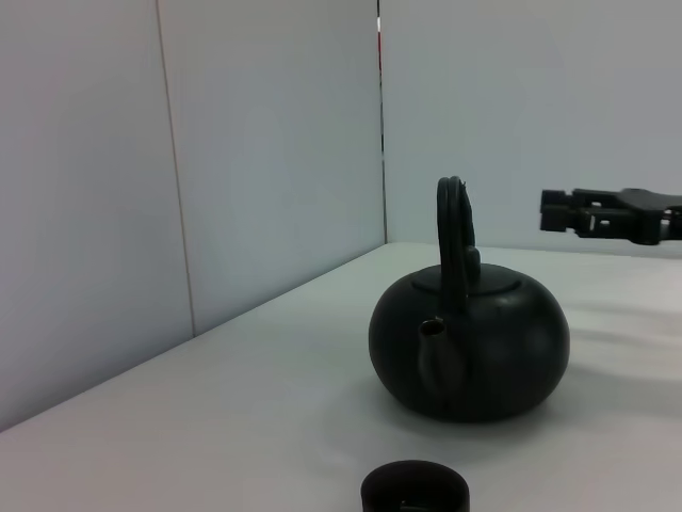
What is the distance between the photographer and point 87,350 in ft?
1.772

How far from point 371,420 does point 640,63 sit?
0.567 metres

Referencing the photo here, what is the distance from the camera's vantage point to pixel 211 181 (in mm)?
643

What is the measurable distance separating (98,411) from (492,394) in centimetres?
28.9

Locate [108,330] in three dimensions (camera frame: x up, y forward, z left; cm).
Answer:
(-6.1, 55.5, 19.1)

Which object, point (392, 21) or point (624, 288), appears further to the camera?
point (392, 21)

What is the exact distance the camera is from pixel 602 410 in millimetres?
439

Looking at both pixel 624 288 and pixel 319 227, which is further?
pixel 319 227

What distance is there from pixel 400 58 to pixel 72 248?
0.550 m

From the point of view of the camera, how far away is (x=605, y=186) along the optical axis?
81.3cm

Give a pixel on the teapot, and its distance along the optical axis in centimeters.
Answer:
(470,347), 39.2 centimeters

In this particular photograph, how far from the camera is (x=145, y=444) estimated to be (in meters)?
0.435

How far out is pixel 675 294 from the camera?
0.659 metres

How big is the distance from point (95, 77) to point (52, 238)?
0.433ft

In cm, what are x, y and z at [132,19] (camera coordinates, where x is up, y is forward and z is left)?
(19.9, 54.5, 16.7)

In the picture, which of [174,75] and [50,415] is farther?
[174,75]

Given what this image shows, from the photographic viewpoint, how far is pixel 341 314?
26.42 inches

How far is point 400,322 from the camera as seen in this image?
1.390 feet
